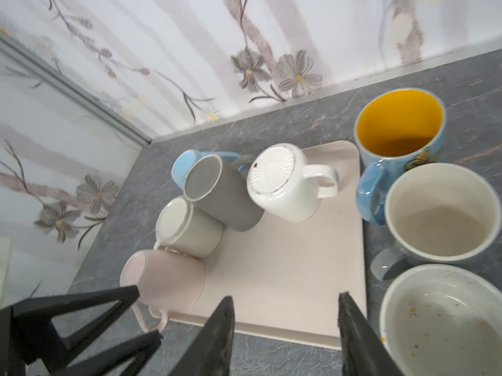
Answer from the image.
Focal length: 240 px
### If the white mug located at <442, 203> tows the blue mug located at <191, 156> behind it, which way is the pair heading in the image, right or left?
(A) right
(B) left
A

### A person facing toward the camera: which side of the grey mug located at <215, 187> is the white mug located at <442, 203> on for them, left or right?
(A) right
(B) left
B

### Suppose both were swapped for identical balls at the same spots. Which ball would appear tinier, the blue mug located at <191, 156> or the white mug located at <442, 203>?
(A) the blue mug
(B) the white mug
A

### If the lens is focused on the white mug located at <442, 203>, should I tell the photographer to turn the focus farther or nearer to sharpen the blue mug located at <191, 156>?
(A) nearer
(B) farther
B

